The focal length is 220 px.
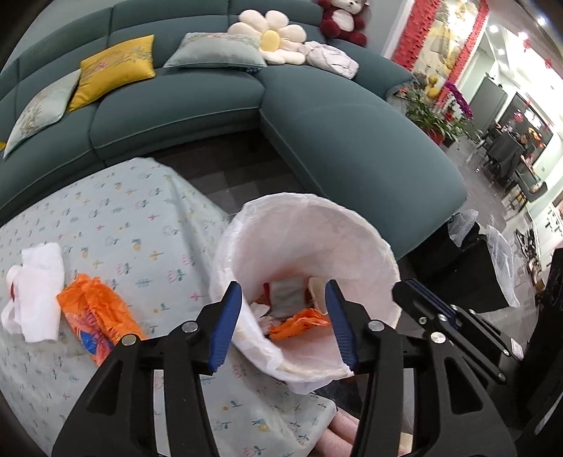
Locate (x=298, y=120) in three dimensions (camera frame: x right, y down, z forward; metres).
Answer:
(0.053, -0.346, 0.632)

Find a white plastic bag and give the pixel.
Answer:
(35, 299)

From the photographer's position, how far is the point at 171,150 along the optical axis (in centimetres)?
95.4

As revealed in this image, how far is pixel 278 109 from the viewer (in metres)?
0.692

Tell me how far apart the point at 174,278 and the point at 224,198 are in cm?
67.2

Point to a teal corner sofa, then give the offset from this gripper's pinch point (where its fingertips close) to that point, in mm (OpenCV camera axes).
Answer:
(317, 141), offset (101, -287, 452)

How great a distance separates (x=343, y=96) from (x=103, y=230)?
916 mm

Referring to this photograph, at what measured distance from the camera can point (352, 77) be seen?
1060 mm

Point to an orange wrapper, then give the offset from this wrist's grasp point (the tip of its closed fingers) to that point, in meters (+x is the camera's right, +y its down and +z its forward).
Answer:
[301,325], offset (0.034, 0.135, 0.221)

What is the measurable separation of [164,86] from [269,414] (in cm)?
95.1

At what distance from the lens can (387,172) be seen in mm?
526

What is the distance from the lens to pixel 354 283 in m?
0.361

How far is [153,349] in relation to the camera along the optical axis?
66 mm

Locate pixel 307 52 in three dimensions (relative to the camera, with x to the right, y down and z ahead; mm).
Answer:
(151, -1074, 989)

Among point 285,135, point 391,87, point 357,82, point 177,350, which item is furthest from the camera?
point 357,82

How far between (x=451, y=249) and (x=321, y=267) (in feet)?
2.021

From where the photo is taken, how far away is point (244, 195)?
0.905m

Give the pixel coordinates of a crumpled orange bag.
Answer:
[95,313]

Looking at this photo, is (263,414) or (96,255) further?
(96,255)

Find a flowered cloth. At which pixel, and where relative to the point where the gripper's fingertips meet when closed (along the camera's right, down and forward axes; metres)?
(123,229), offset (-0.231, -0.034, 0.124)

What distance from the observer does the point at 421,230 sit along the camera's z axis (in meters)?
0.508

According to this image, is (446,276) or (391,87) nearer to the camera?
(446,276)
